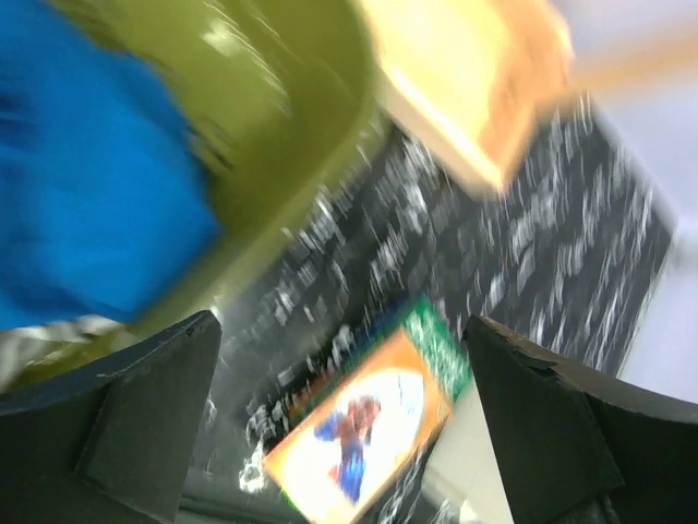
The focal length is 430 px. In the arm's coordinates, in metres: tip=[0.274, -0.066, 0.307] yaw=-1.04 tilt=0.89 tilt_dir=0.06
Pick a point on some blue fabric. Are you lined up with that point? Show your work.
Blue fabric: at (107, 218)
Going straight down, the gripper lands at: (243, 276)
Error right in the image ~ -0.074 m
Error up in the image ~ 0.034 m
Image right, in the arm's axes = (cos(yaw), sin(yaw)) = (cos(-1.04), sin(-1.04)) = (0.506, -0.862)
Image up, in the arm's axes = (-sin(yaw), cos(yaw)) = (0.862, 0.506)
Move = error right * image right + error up * image up = -0.074 * (0.506, -0.862) + 0.034 * (0.862, 0.506) = (-0.008, 0.081) m
Target = tip + move = (0.274, -0.066) + (-0.008, 0.081) = (0.266, 0.015) m
Length of the move = sqrt((-0.008)**2 + 0.081**2) = 0.081 m
Lined up (within 0.02 m)? 0.081 >= 0.02, so no
